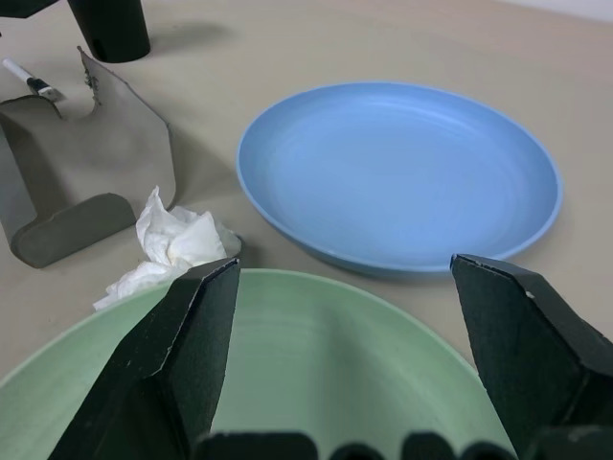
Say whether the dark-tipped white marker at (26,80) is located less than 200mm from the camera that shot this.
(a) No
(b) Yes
a
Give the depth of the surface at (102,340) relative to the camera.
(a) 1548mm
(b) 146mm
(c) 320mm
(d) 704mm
b
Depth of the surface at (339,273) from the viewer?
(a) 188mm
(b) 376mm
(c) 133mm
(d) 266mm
a
